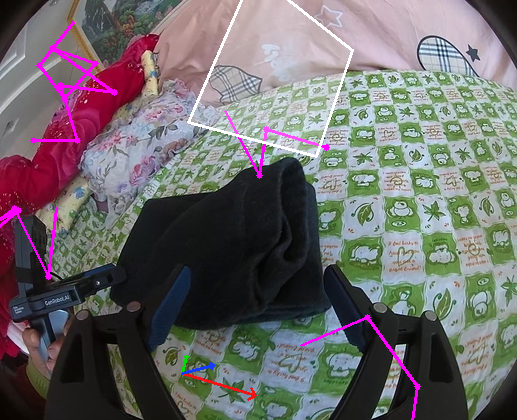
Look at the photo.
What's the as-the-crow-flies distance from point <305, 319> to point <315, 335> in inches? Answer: 0.6 inches
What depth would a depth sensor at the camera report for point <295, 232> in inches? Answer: 4.9 inches
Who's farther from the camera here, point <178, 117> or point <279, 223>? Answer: point <178, 117>
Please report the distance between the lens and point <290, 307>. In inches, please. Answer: 4.4 inches
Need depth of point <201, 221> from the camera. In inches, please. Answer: 6.1 inches
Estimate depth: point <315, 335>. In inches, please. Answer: 5.0 inches
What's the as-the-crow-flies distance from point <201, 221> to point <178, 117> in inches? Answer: 17.9 inches
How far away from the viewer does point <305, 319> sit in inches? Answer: 5.5 inches
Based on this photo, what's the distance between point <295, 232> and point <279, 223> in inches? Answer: 0.5 inches
